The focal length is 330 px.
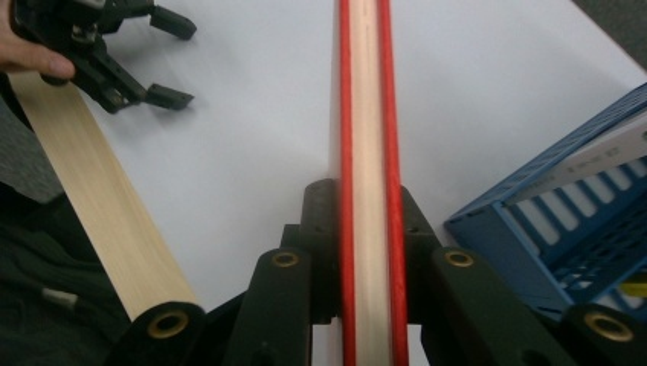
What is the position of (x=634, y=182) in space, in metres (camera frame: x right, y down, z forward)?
(0.300, -0.002, 0.317)

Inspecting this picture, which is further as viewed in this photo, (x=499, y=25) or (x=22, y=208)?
(x=22, y=208)

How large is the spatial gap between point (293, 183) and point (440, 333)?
10.05 inches

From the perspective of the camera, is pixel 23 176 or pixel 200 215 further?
pixel 23 176

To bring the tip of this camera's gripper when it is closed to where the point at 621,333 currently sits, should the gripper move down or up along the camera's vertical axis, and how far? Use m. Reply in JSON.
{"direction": "down", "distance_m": 0.017}

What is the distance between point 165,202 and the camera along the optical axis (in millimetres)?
312

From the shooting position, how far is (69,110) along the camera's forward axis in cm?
35.3

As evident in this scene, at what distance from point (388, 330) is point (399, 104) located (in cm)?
29.8

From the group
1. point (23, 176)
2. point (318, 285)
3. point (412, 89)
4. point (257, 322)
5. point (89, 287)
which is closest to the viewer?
point (257, 322)

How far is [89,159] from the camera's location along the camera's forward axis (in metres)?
0.34

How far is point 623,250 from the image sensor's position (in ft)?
0.79

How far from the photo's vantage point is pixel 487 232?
24.7 centimetres

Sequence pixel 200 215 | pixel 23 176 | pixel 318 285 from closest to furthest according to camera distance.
1. pixel 318 285
2. pixel 200 215
3. pixel 23 176

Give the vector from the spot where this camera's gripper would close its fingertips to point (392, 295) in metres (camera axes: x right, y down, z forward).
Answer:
(0.006, 0.015, -0.042)

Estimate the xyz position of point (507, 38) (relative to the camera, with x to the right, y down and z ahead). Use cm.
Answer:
(20.0, -15.8, 35.6)

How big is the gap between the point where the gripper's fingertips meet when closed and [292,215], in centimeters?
20.2

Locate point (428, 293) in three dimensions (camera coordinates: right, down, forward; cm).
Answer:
(2.4, 2.5, 7.5)

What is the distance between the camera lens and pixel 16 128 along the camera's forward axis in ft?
3.77

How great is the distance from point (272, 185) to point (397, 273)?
25.5 cm

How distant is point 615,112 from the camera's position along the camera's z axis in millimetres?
271

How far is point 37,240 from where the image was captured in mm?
390

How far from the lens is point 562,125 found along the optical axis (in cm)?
33.3

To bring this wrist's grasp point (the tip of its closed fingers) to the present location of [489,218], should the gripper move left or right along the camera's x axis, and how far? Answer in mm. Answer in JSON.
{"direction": "right", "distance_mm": 110}

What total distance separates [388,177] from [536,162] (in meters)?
0.26

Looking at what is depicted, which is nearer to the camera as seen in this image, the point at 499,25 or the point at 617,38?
the point at 499,25

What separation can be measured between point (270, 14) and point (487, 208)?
29.7 centimetres

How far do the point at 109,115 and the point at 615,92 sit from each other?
0.52 metres
